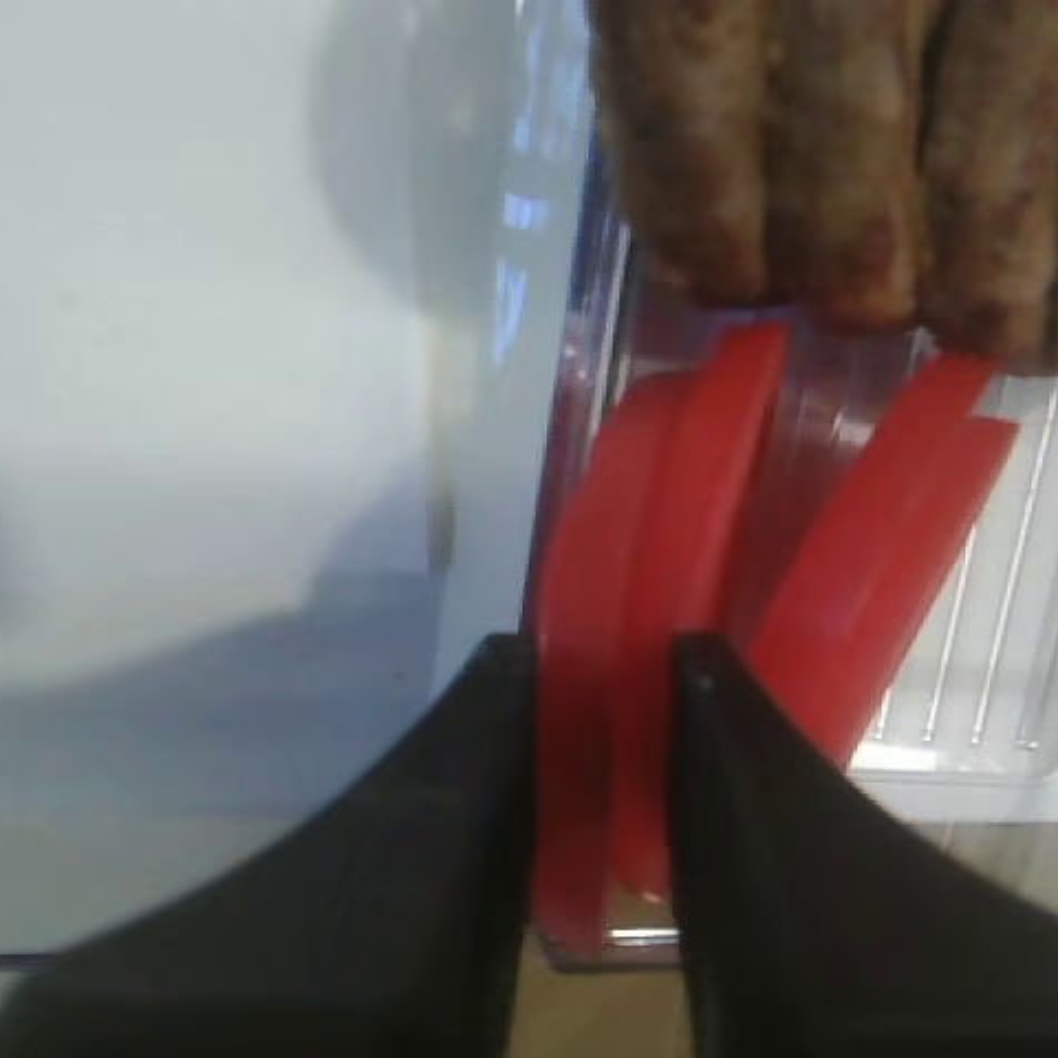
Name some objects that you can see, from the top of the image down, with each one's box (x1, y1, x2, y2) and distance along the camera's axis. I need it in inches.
- brown sausage: [589, 0, 769, 304], 4.1 in
- brown sausage: [767, 0, 935, 331], 4.9 in
- red pepper strip: [613, 324, 789, 897], 4.8 in
- red pepper strip: [747, 357, 994, 683], 5.1 in
- red pepper strip: [531, 375, 690, 954], 4.7 in
- red pepper strip: [752, 419, 1018, 767], 5.0 in

